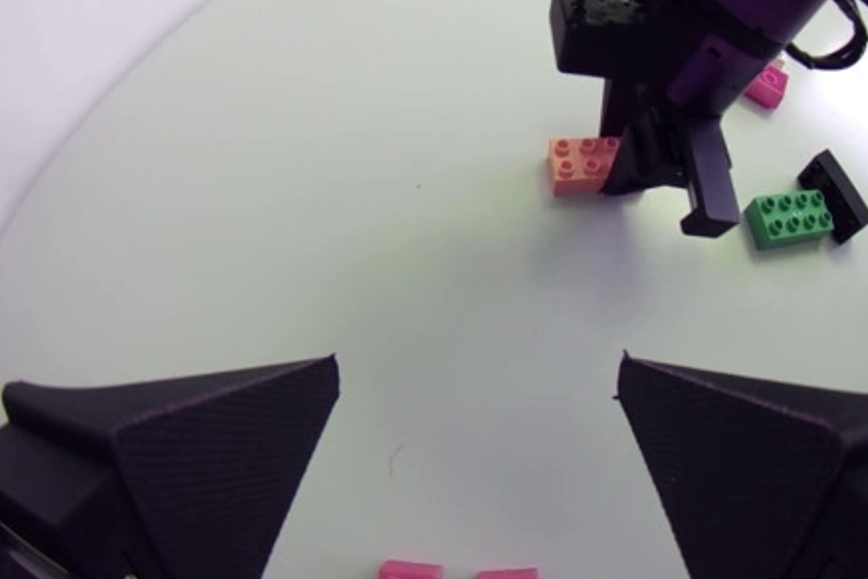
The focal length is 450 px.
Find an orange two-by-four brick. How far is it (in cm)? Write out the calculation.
Pixel: (579, 165)
Opposite edges: (583, 137), (583, 193)
Apparent size = 193 − 137 = 56 px
Actual size ≈ 3.6 cm
Depth = focal length × actual size ÷ apparent size = 450 × 3.6 ÷ 56 = 28.9 cm
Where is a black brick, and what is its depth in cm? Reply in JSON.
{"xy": [833, 191], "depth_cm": 24.1}
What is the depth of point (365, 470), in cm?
23.2
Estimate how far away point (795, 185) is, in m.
0.274
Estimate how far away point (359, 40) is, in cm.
36.8
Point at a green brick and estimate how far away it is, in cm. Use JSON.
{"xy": [787, 219], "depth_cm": 24.6}
